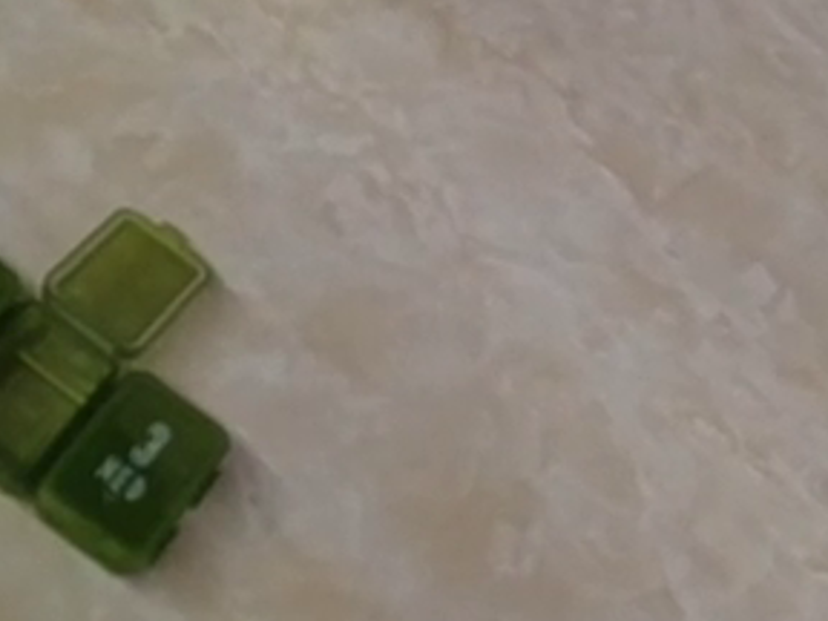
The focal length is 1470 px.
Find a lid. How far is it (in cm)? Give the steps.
Position in the image: (125, 286)
Endpoints: (87, 241), (170, 324)
Size in the image = √((170 − 87)² + (324 − 241)²) = 117 px
Physical size ≈ 2.9 cm
Depth = focal length × physical size ÷ size in the image = 1470 × 2.9 ÷ 117 = 36.4 cm
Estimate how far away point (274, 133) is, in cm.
41.2
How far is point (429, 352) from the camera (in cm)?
39.5
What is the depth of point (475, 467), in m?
0.380
